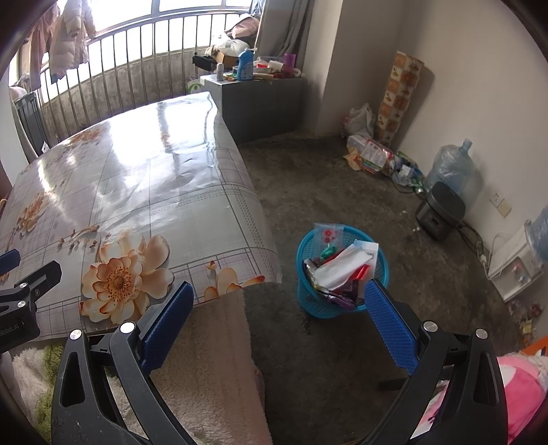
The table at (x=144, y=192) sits 23.5 cm from the camera.
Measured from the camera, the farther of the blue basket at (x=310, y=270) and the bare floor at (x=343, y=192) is the bare floor.
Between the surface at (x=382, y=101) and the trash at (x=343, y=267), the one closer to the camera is the trash at (x=343, y=267).
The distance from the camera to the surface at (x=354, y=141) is 123.5 cm.
